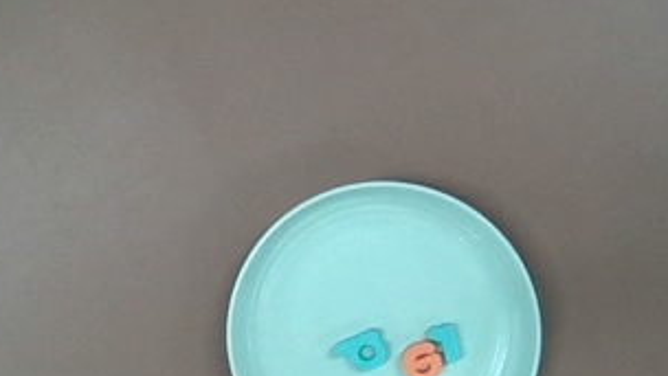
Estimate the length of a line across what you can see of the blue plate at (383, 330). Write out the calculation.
Real size ~ 19.9 cm
Edge pixels: (227, 335), (539, 335)
Apparent size = 539 - 227 = 312 px
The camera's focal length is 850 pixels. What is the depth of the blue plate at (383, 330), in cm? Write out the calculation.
Distance from the camera = focal length * real size / apparent size = 850 * 19.9 / 312 = 54.2 cm
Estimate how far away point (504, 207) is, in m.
0.554
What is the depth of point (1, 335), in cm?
58.8
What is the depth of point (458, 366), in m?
0.558
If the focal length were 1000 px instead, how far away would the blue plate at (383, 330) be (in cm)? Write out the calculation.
Distance from the camera = focal length * real size / apparent size = 1000 * 19.9 / 312 = 63.8 cm
